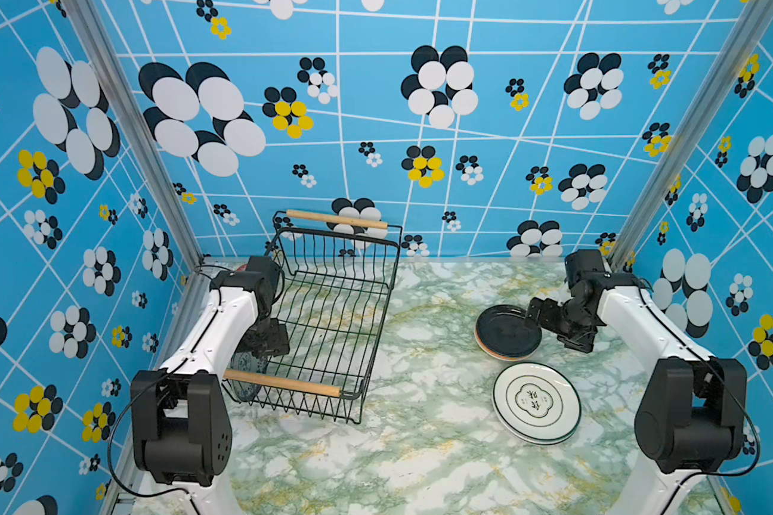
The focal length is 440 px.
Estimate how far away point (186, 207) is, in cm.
112.8
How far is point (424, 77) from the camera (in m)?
0.891
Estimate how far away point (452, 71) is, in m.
0.882
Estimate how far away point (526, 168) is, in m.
1.054
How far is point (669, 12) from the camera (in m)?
0.797
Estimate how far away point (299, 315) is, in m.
1.081
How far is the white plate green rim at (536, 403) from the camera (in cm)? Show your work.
Endpoints: (492, 403), (581, 403)
Real span ≈ 18.3 cm
Apparent span = 581 - 492 = 89 px
Depth = focal length · real span / apparent span = 440 · 18.3 / 89 = 90.5 cm
